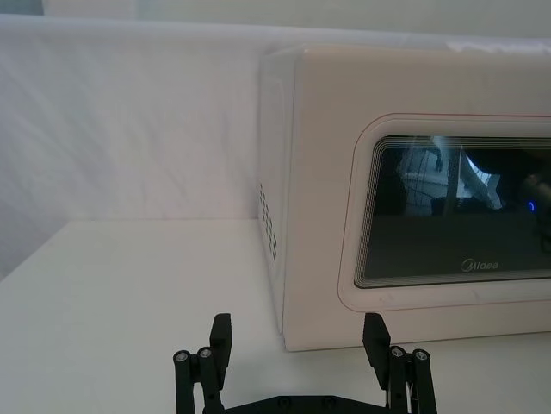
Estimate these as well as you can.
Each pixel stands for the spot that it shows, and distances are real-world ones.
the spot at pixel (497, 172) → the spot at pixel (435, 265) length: 8.5 centimetres
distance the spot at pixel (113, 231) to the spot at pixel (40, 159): 14.7 centimetres
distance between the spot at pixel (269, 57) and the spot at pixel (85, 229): 35.8 centimetres
